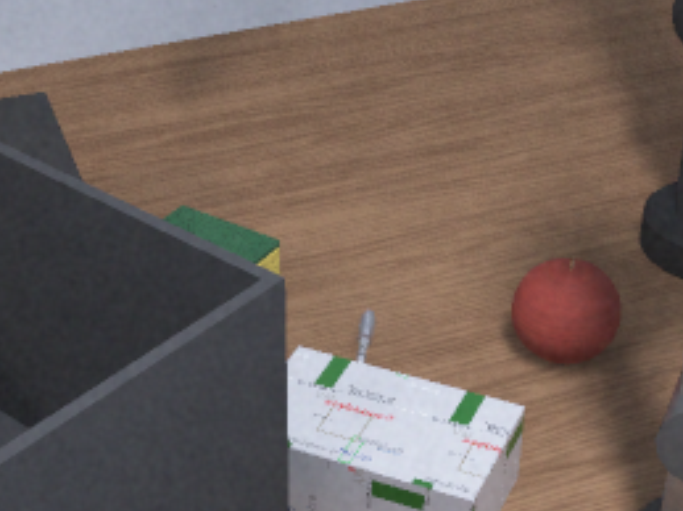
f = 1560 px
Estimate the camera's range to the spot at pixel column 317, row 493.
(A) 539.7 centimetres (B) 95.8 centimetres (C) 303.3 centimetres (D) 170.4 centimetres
B

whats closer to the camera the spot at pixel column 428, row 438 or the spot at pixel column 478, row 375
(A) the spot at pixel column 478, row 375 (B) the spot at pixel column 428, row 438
B

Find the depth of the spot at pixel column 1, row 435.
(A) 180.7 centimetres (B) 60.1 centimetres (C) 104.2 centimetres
C

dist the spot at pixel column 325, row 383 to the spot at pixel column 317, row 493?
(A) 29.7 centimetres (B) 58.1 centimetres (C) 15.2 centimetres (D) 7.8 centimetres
D

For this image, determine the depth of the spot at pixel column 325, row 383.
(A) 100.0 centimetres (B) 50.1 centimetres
A

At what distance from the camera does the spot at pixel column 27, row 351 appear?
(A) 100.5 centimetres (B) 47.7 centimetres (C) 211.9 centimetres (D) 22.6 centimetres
A

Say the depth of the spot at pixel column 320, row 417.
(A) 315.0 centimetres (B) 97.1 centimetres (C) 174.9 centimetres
B

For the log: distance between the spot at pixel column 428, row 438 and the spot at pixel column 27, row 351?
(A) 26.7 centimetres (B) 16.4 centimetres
A

